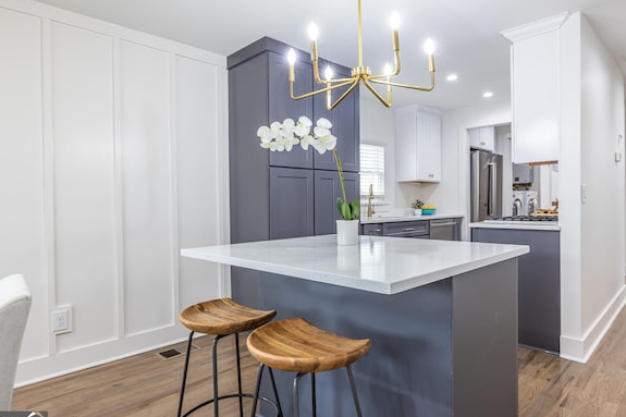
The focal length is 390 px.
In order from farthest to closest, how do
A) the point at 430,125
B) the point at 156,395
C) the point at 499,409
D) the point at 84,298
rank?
the point at 430,125 → the point at 84,298 → the point at 156,395 → the point at 499,409

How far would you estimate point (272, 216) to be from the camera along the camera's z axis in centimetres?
314

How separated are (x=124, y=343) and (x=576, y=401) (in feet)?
9.71

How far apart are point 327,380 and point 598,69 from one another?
3.27 metres

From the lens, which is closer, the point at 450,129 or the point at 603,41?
the point at 603,41

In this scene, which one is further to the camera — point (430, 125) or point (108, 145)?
point (430, 125)

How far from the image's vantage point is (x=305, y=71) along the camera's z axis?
3.35 m

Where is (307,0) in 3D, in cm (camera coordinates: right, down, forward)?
(-3, -135, 250)

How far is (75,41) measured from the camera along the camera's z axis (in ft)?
8.95

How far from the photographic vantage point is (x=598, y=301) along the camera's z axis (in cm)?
306

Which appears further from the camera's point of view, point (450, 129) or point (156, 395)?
point (450, 129)

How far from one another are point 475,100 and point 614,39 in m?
1.89

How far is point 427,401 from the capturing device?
4.59 ft

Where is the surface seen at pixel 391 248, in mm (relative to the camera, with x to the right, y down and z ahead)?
(361, 184, 1767)

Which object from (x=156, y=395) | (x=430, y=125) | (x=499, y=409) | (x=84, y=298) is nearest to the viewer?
(x=499, y=409)

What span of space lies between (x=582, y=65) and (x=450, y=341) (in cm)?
248

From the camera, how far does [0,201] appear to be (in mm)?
2465

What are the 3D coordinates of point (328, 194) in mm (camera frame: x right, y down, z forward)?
(144, -132, 3583)

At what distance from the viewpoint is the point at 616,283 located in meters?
3.75

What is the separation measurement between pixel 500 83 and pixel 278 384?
3.96m

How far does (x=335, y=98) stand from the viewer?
3697 millimetres

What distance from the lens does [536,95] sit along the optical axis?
2860 mm

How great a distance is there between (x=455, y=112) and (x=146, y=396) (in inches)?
199
